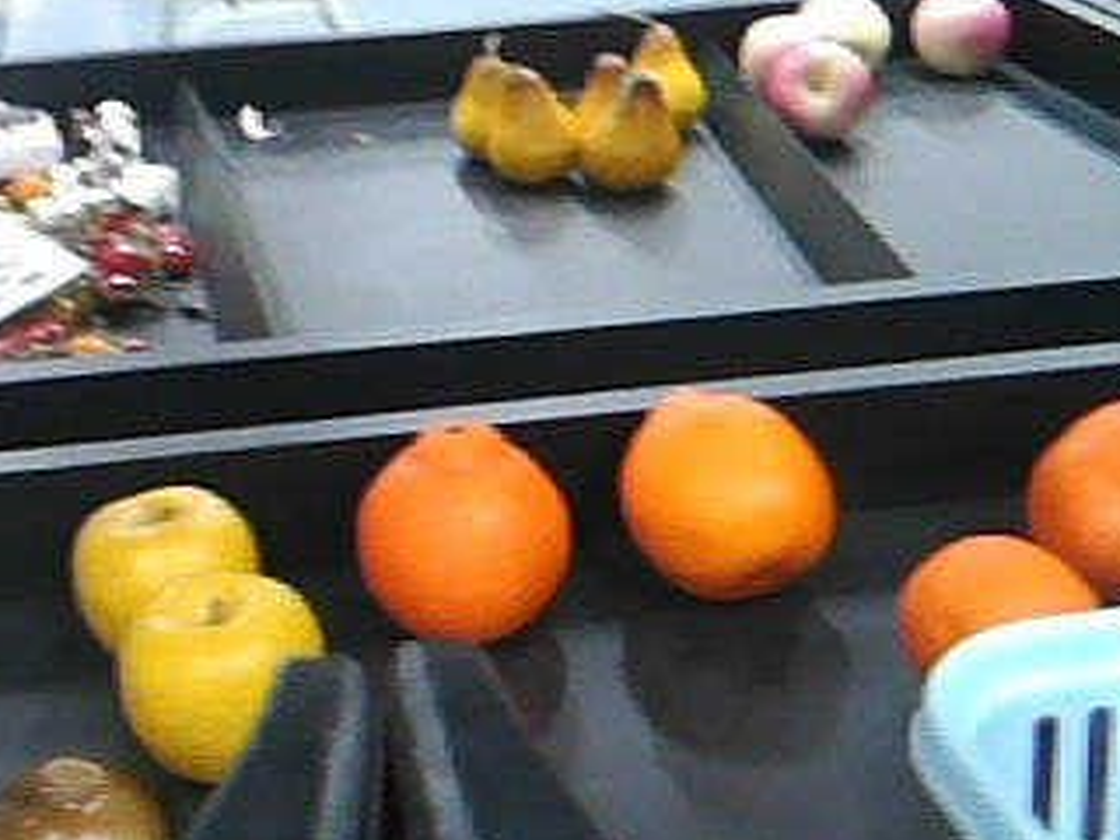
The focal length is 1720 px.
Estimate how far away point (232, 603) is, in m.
0.681
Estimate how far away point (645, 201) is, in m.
1.287
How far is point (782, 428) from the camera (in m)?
0.769
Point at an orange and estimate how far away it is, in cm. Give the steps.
Position in the image: (733, 512)
Opposite edges: (656, 404), (788, 580)
Span in the image = sqrt((788 - 656)^2 + (580 - 404)^2) = 220 px
Real span: about 9.6 cm
Distance = focal length * real span / span in the image = 1720 * 9.6 / 220 = 75.1 cm
